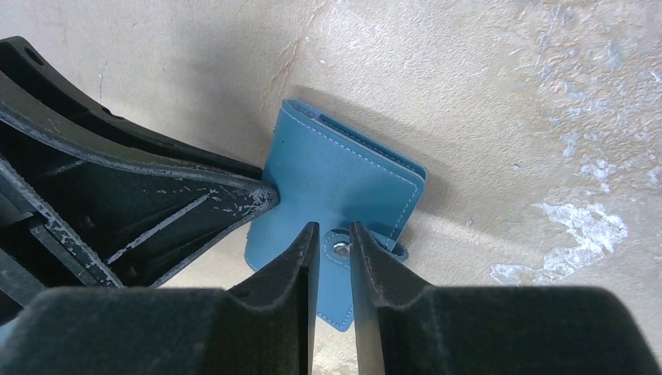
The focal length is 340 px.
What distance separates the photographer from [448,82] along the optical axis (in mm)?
135

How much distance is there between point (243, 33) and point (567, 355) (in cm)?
17.8

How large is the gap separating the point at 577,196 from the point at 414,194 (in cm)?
6.3

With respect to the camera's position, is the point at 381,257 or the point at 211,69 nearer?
the point at 381,257

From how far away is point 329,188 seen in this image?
159mm

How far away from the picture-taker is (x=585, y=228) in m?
0.134

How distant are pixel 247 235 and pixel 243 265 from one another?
0.088 ft

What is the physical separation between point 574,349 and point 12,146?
0.151 m

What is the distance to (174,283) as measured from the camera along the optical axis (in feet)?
0.940

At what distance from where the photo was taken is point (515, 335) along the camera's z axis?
0.031 meters

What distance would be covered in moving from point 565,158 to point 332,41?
0.106m

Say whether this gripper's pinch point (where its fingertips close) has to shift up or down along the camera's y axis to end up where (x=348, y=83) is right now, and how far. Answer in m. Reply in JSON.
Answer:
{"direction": "up", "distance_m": 0.064}

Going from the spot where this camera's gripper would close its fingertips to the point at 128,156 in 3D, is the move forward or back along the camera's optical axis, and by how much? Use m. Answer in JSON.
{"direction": "back", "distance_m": 0.024}

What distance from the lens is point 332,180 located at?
0.513 feet

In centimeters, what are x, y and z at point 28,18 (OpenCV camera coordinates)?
(-21.4, -12.1, 23.3)

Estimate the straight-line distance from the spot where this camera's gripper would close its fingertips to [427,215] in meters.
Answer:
0.046

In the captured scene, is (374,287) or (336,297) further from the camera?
(336,297)

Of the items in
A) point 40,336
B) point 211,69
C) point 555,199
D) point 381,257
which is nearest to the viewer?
point 40,336

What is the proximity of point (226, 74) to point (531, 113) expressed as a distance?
146 mm

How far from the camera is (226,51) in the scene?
6.86 inches

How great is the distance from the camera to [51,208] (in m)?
0.115

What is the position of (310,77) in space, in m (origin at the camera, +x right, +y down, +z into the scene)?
(-0.013, -0.055, 0.160)

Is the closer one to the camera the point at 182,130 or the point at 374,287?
the point at 374,287

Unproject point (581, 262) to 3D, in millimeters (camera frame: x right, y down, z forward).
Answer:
(102, 29, 140)

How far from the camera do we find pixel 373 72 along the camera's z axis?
0.146 meters

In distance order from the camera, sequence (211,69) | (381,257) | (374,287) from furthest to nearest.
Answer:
(211,69) → (381,257) → (374,287)

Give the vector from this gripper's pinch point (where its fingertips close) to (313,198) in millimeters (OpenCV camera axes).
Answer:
(-10, -13, 16)
